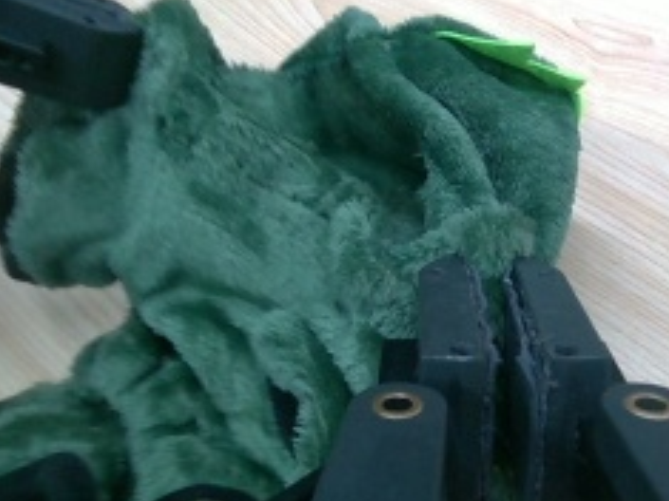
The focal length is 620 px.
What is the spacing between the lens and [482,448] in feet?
0.256

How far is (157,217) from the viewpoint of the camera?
15.0 centimetres

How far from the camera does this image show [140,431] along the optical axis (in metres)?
0.168

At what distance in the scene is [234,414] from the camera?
0.139 m

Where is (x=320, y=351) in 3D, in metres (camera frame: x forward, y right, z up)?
(0.118, -0.002, -0.019)

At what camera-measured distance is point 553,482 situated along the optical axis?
0.075m

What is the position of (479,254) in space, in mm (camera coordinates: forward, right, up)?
(105, 25, -1)

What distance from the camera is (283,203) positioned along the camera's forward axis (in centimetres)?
14.0

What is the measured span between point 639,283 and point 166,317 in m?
0.135

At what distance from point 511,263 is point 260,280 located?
2.09 inches

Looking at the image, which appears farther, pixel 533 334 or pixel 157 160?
pixel 157 160

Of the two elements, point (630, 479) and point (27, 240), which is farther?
point (27, 240)

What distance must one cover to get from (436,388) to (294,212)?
6.8 centimetres

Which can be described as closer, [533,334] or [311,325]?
[533,334]

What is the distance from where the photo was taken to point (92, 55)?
0.151 metres

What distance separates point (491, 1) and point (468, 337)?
24.4 centimetres

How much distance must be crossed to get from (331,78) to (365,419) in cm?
10.4

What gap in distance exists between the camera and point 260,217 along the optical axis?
5.54 inches

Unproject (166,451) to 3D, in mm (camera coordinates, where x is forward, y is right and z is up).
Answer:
(156, -40, -48)

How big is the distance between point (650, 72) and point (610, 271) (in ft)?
0.316

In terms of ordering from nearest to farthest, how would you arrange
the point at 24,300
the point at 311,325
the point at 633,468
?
1. the point at 633,468
2. the point at 311,325
3. the point at 24,300

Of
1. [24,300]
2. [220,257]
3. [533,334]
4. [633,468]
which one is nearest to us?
[633,468]

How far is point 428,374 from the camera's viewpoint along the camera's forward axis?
0.076 m
